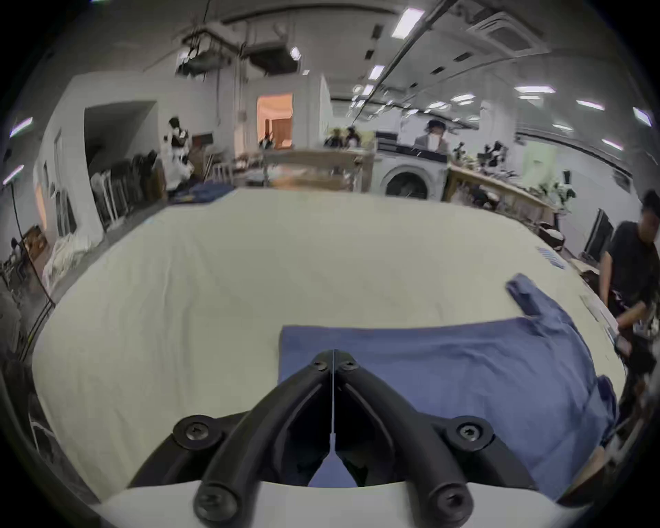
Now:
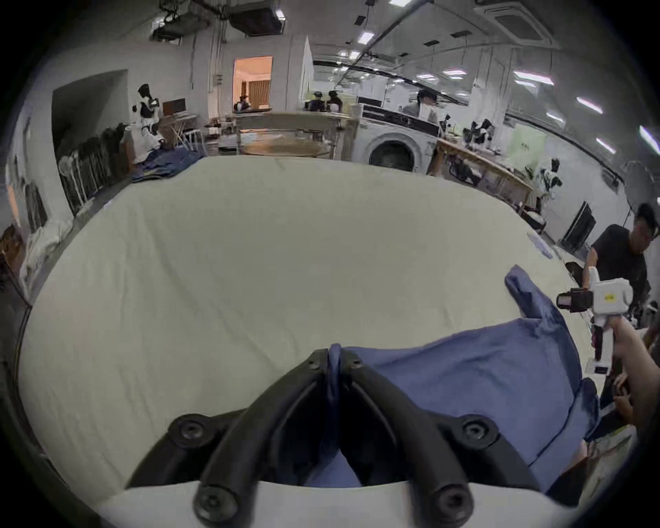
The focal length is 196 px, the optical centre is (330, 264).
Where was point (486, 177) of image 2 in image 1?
[503, 200]
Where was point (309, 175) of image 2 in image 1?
[329, 205]
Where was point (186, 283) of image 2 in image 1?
[223, 281]
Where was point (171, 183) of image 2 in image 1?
[204, 209]
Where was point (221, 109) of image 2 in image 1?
[247, 145]
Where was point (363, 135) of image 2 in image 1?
[379, 168]
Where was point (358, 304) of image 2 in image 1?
[364, 300]
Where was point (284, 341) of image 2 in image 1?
[301, 323]
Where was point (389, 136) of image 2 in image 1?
[403, 167]
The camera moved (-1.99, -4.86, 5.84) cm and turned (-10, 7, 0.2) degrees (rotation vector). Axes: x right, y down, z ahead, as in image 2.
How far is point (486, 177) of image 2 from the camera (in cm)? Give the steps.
Same point in image 1: (503, 200)
Lens distortion: too large to triangulate
Depth: about 333.8 cm
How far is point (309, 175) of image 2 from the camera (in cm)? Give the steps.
Same point in image 1: (329, 205)
Lens distortion: too large to triangulate
Depth: about 56.4 cm
